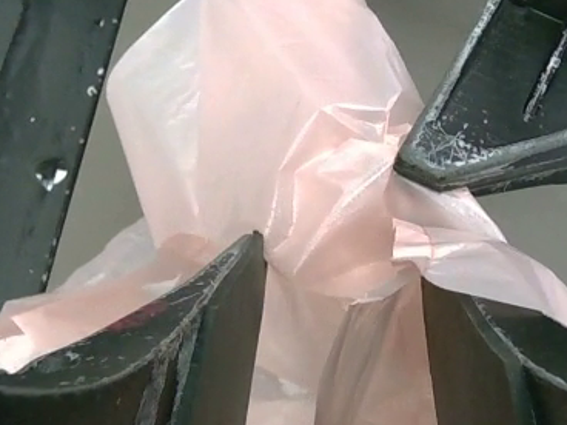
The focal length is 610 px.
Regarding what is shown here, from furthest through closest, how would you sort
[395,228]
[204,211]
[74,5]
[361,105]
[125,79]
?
[74,5] → [125,79] → [204,211] → [361,105] → [395,228]

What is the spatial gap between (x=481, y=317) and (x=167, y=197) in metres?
0.13

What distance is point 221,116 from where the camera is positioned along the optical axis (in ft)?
0.62

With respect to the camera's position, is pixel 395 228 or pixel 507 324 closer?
pixel 507 324

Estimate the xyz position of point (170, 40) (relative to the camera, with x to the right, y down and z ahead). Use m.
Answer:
(-0.040, -0.061, 0.217)

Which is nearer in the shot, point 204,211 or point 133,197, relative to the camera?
point 204,211

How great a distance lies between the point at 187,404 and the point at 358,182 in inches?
3.09

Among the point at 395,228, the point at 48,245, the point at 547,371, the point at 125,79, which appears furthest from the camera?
the point at 48,245

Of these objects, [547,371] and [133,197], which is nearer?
[547,371]

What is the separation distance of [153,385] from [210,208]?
0.375 ft

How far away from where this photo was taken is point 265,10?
0.20 m

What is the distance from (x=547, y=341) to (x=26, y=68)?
416 mm

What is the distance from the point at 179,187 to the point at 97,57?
0.29 metres

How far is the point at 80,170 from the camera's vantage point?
0.42 metres

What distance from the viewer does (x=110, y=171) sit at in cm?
42.4

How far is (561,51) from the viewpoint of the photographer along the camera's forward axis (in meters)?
0.15

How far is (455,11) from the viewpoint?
22.96 inches

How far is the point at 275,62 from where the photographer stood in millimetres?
181

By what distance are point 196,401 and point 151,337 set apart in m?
0.01

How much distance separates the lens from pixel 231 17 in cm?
20.1

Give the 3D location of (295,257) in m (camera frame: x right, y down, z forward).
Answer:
(0.003, 0.011, 0.156)

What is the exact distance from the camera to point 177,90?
206mm

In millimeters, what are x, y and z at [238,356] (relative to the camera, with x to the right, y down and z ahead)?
(-8, 28, 122)
